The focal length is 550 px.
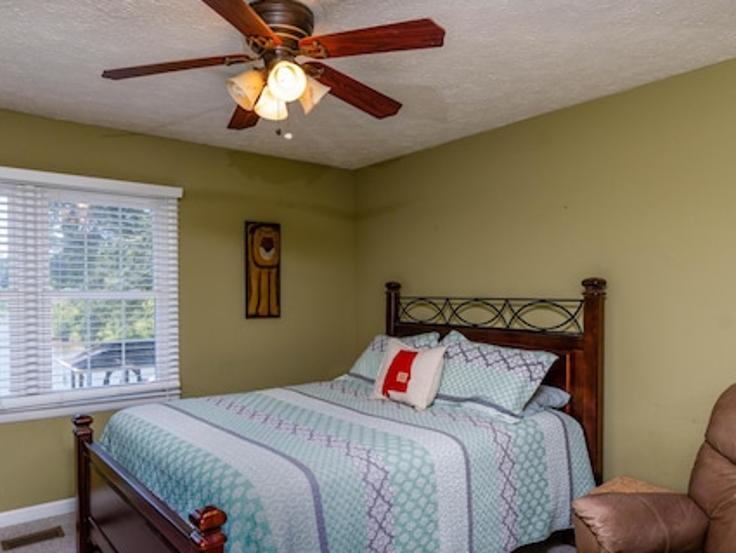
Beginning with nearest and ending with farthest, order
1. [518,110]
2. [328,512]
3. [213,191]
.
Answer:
[328,512]
[518,110]
[213,191]

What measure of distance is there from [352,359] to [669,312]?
257 cm

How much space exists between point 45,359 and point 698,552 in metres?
3.43

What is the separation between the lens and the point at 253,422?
263 centimetres

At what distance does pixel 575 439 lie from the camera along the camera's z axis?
299 centimetres

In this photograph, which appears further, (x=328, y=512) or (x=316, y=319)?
(x=316, y=319)

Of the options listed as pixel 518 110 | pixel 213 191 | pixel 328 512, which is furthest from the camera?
pixel 213 191

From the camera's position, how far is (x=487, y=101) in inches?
127

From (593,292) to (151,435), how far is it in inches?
94.3

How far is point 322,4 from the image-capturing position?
6.80ft

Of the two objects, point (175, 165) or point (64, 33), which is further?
point (175, 165)

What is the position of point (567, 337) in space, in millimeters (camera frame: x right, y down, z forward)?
(1120, 350, 3255)

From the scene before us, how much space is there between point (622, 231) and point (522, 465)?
139cm

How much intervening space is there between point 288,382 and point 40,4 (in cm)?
310

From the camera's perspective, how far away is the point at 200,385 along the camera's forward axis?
12.8 ft

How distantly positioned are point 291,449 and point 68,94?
2.24m

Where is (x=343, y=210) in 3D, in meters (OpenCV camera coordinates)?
(-0.22, -0.57, 4.84)

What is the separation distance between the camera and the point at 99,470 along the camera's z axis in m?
2.55

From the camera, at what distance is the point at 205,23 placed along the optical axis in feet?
7.19

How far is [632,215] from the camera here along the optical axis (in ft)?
10.2

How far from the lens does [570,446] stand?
294 cm

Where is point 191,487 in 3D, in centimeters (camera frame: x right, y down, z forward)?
(-66, 79, 199)
